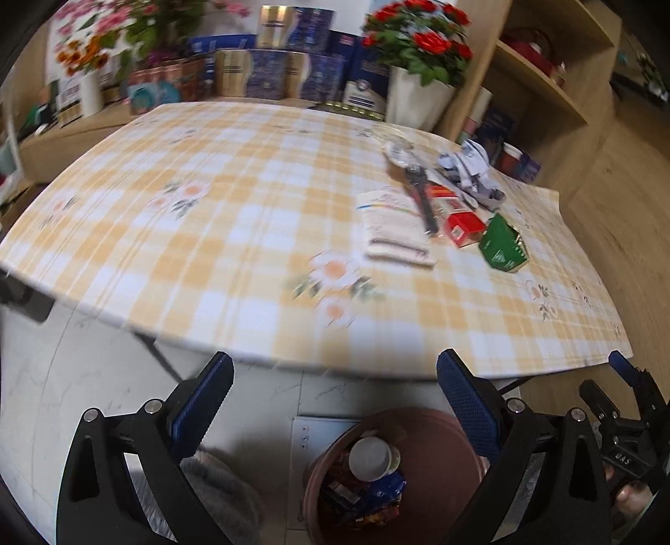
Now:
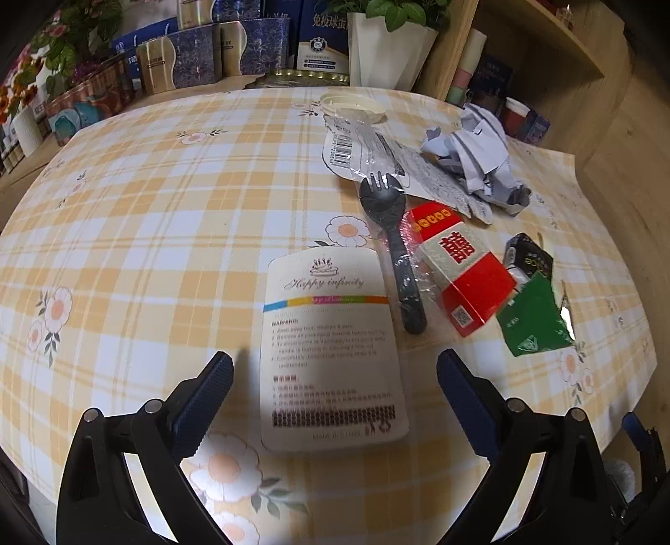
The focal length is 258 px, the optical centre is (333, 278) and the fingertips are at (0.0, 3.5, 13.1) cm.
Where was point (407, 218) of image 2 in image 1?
[428, 187]
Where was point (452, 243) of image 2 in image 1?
[452, 202]
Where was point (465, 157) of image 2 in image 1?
[461, 167]
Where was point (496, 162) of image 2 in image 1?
[479, 171]
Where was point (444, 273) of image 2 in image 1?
[447, 211]
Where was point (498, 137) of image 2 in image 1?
[483, 160]
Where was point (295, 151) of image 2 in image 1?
[360, 153]
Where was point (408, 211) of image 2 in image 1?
[428, 184]
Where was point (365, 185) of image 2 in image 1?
[407, 168]
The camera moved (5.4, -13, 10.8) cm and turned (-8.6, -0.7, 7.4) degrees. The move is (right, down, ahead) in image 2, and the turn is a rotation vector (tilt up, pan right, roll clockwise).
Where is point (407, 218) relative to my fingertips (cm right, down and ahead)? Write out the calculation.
Match in image 1: (428, 187)
Lens distortion: too large to triangulate
Depth ≈ 15.6 cm
Right of the camera ≈ 4.7 cm
Down from the camera ≈ -3.8 cm
Offset = (right, down, depth) - fingertips = (4.7, -3.8, 15.6) - (0.0, 3.5, 13.1) = (4.7, -7.3, 2.5) cm
Between the fingers? no
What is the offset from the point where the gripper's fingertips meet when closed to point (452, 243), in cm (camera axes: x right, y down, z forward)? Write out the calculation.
Match in image 1: (452, 202)
Lens distortion: too large to triangulate
Depth ≈ 15.4 cm
Right of the camera ≈ 7.8 cm
Down from the camera ≈ -2.3 cm
Offset = (right, down, depth) - fingertips = (7.8, -2.3, 15.4) - (0.0, 3.5, 13.1) = (7.8, -5.8, 2.3) cm
Between the fingers? no
